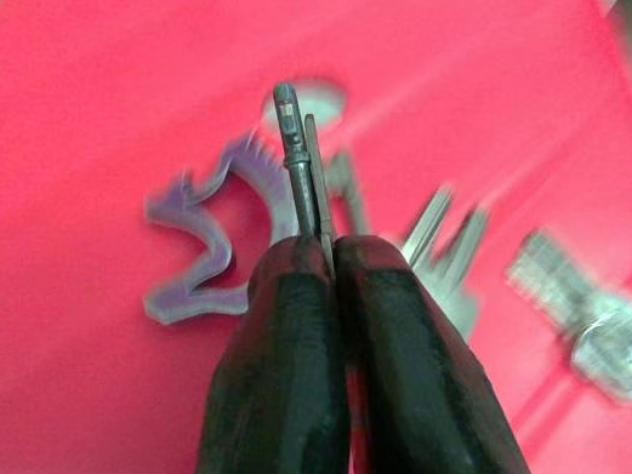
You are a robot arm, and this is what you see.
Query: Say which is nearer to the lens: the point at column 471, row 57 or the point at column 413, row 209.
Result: point at column 413, row 209
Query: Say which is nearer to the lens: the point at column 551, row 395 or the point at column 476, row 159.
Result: point at column 551, row 395
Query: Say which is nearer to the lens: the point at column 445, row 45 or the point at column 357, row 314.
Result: point at column 357, row 314
